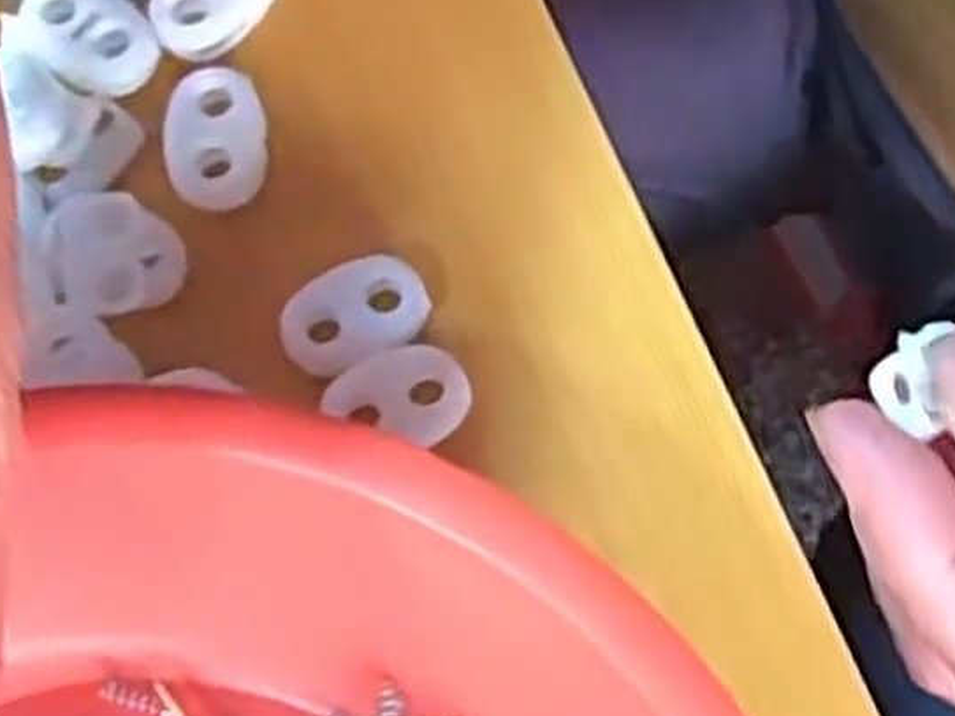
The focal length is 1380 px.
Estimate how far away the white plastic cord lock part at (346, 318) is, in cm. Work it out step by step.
Opposite edges: (281, 346), (423, 282)
Actual size ≈ 2.3 cm
Apparent size = √((423 - 281)² + (346 - 282)²) = 156 px
Depth = focal length × actual size / apparent size = 1380 × 2.3 / 156 = 20.3 cm
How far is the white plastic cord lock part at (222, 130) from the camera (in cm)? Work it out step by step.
Opposite edges: (214, 65), (214, 213)
Actual size ≈ 2.3 cm
Apparent size = 213 - 65 = 148 px
Depth = focal length × actual size / apparent size = 1380 × 2.3 / 148 = 21.4 cm
